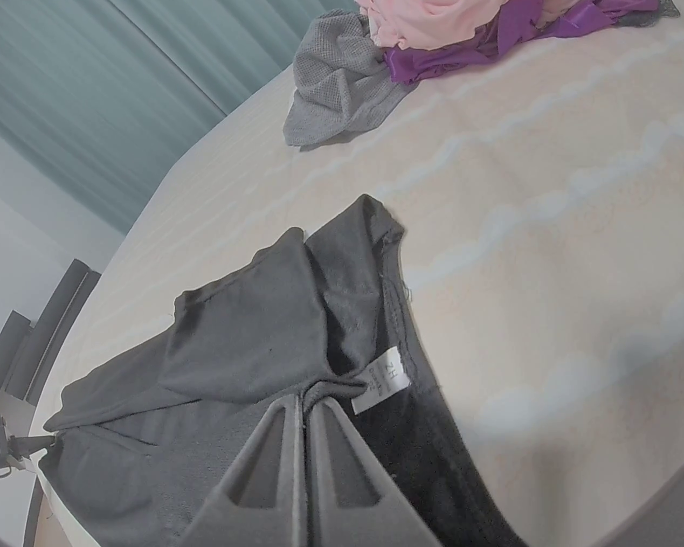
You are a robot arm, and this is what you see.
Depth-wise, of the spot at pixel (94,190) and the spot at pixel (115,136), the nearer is the spot at pixel (115,136).
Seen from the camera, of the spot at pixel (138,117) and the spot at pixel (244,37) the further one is the spot at pixel (138,117).
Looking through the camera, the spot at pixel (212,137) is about 95 cm away.
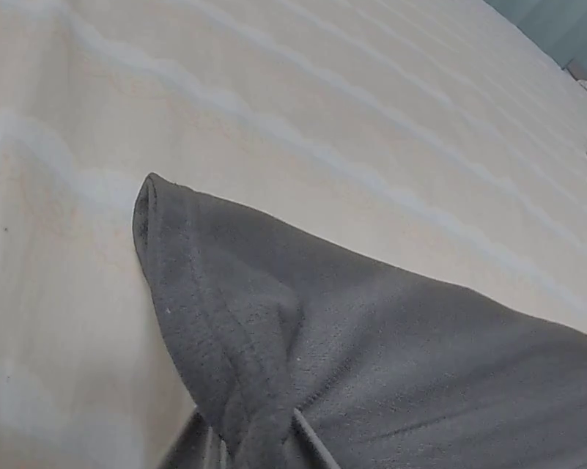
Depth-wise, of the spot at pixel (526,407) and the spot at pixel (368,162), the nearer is the spot at pixel (526,407).
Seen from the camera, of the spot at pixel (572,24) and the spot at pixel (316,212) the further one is the spot at pixel (572,24).
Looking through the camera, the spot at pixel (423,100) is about 30 cm away.
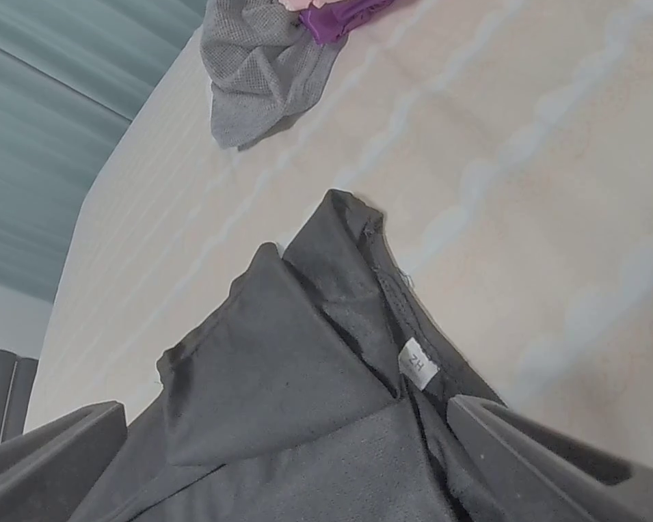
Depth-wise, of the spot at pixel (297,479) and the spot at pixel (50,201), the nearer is the spot at pixel (297,479).
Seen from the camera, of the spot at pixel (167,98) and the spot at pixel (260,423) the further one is the spot at pixel (167,98).
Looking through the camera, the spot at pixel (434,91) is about 20 cm away.
